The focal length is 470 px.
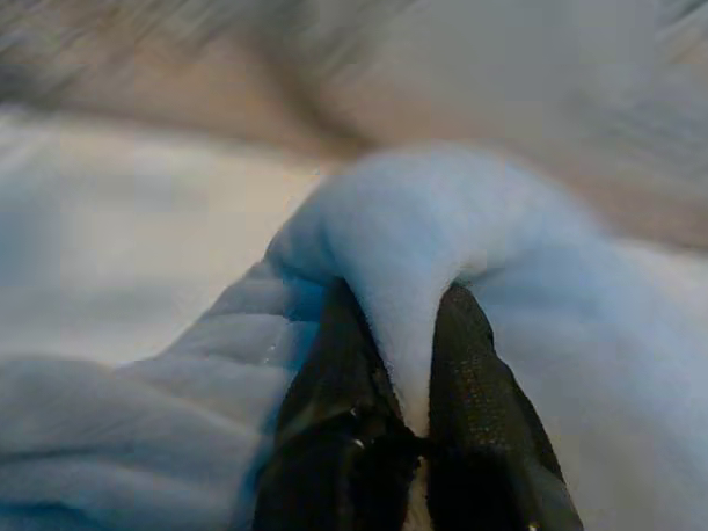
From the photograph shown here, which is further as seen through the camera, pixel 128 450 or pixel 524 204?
pixel 524 204

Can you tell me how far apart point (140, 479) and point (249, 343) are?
0.034 metres

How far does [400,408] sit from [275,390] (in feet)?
0.090

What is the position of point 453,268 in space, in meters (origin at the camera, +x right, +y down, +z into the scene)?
(0.018, 0.001, 0.083)

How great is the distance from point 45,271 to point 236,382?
0.206 metres

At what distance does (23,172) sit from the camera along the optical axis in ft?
0.893

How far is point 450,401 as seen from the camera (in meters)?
0.062

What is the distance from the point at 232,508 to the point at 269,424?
0.012 m

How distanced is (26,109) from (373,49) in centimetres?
25.1

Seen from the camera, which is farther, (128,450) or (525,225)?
(525,225)

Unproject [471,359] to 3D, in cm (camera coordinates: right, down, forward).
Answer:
(1.6, 1.3, 6.5)

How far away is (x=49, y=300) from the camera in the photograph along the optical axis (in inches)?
9.06

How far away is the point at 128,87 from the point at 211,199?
0.331 ft

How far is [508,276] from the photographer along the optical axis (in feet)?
0.333

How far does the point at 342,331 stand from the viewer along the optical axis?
0.069m

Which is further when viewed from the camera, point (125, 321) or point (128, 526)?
point (125, 321)

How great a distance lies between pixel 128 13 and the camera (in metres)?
0.307

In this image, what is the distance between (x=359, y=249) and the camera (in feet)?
0.271

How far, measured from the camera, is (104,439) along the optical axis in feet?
0.239

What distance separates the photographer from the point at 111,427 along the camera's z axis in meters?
0.075

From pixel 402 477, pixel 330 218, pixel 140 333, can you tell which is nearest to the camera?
pixel 402 477

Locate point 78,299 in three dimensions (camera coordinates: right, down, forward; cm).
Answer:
(-13.9, 1.7, 23.4)

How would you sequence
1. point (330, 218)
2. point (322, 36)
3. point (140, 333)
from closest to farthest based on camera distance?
1. point (330, 218)
2. point (140, 333)
3. point (322, 36)
